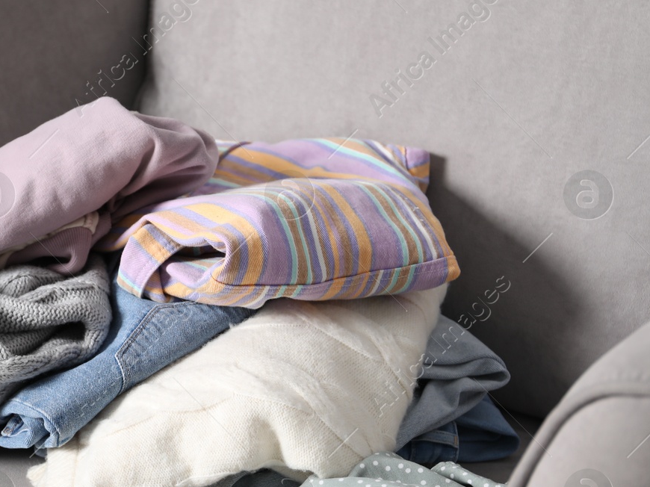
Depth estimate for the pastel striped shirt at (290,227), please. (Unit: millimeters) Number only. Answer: 1109
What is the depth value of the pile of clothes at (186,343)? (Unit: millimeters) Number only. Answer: 1131
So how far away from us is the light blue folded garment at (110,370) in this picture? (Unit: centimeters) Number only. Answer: 111.8
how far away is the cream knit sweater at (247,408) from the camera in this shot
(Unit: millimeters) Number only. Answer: 1055
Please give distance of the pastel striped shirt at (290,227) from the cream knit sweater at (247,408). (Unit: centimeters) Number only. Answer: 15.0
